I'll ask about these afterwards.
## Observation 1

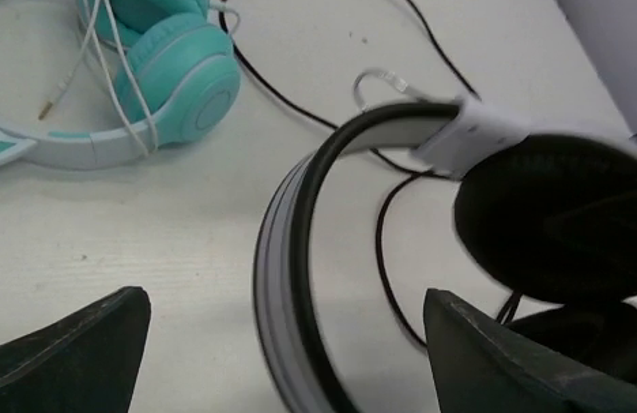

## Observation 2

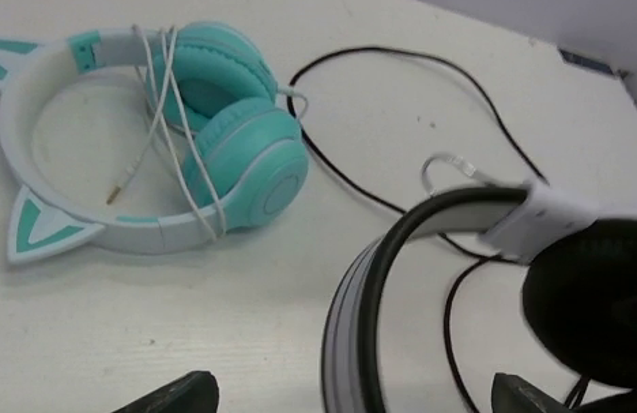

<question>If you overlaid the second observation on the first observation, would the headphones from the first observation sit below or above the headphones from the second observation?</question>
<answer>Above</answer>
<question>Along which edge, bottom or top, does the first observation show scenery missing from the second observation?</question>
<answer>Bottom</answer>
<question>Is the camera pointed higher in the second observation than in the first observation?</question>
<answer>Yes</answer>
